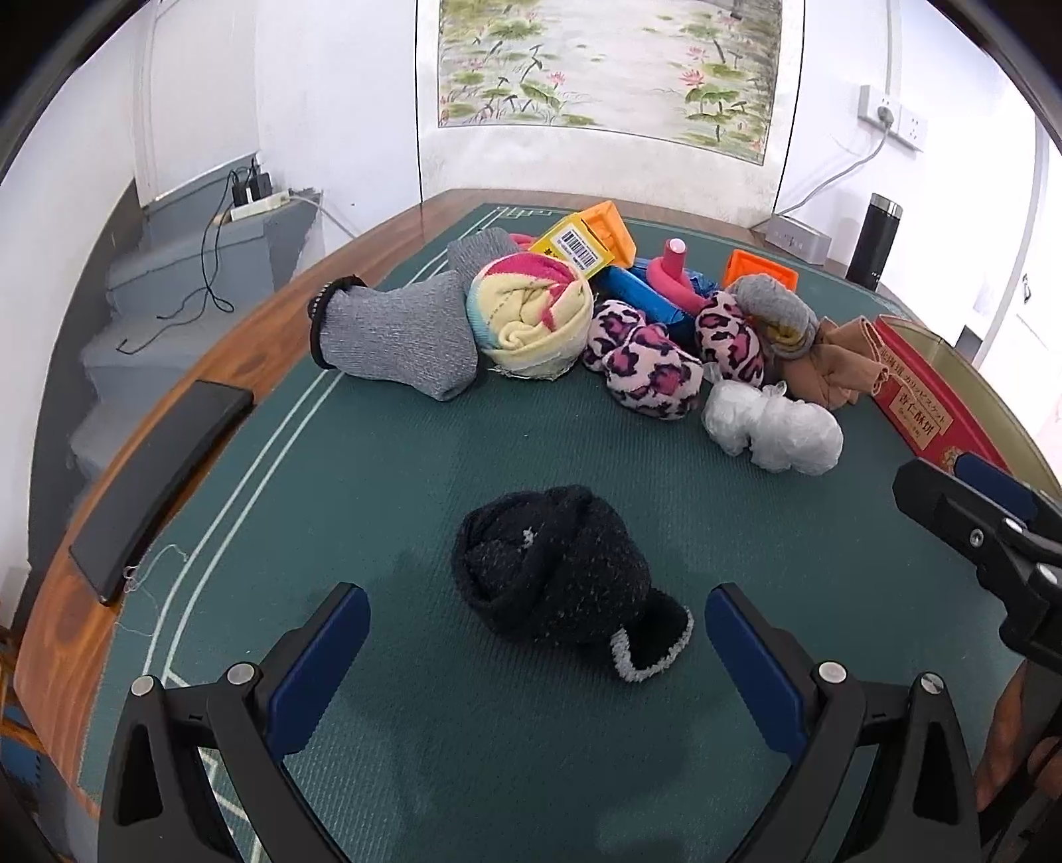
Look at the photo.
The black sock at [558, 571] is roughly 4.9 centimeters across.
